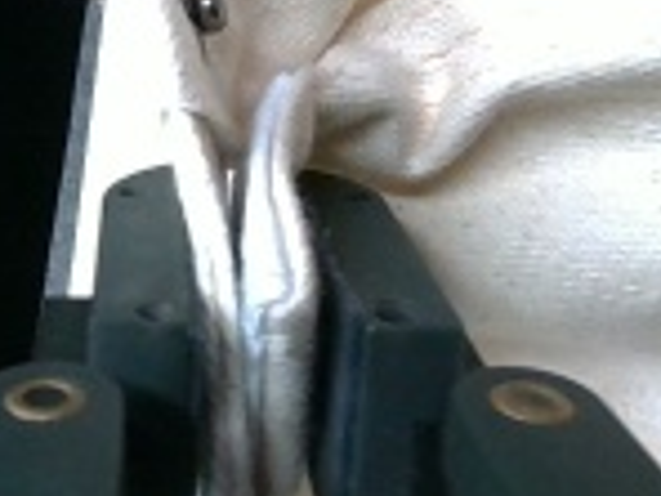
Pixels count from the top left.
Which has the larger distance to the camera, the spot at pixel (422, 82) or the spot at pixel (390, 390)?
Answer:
The spot at pixel (422, 82).
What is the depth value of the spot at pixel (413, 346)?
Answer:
7.8cm.
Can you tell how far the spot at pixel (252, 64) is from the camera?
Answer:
10.4cm.
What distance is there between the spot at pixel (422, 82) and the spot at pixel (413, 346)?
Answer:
4.6cm.
